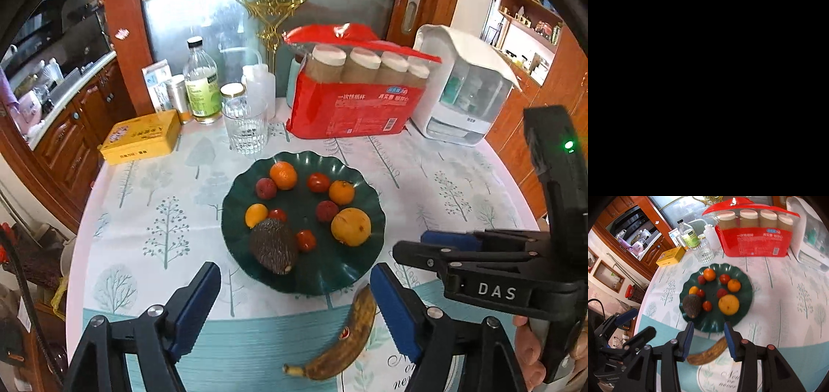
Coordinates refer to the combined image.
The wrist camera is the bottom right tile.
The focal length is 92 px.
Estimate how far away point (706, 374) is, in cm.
20.9
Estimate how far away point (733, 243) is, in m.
0.272
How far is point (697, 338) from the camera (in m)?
0.267
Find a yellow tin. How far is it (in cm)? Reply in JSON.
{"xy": [671, 256], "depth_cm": 43.8}
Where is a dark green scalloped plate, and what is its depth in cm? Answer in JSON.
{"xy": [716, 327], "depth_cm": 24.3}
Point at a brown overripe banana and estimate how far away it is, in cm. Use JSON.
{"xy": [708, 353], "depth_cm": 20.9}
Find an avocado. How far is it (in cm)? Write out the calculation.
Location: (692, 306)
Edge pixels: (691, 318), (692, 294)
Span in the image = sqrt((692 - 691)**2 + (318 - 294)**2) = 24 px
Physical span ~ 7.2 cm
Depth = focal length * physical span / span in the image = 92 * 7.2 / 24 = 27.6 cm
